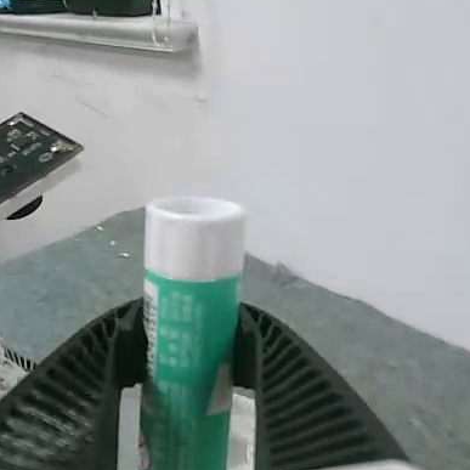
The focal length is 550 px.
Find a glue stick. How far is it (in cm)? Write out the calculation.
Position in the image: (193, 237)
Edges: (147, 344), (232, 347)
Span in pixels = √((232 - 147)² + (347 - 344)²) = 85 px
Physical span ≈ 1.8 cm
Depth = focal length · physical span / span in pixels = 550 · 1.8 / 85 = 11.6 cm
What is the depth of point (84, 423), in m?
0.088
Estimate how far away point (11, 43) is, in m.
1.046
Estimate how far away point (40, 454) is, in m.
0.080
